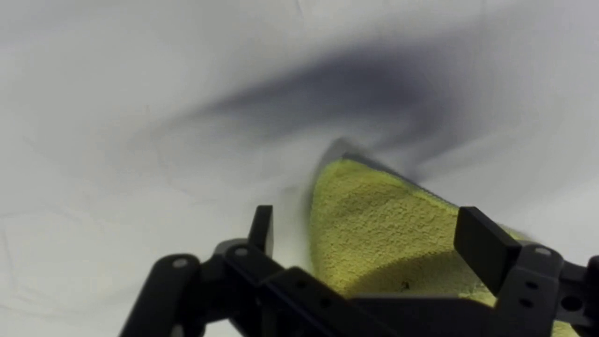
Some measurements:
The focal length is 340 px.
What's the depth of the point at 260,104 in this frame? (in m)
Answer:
0.177 m.
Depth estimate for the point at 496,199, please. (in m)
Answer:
0.196 m.
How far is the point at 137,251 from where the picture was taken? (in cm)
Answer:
19.7 cm.
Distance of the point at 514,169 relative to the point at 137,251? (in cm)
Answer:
21.8 cm.
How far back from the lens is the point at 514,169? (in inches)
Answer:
7.6 in.
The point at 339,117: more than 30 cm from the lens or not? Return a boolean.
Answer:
False
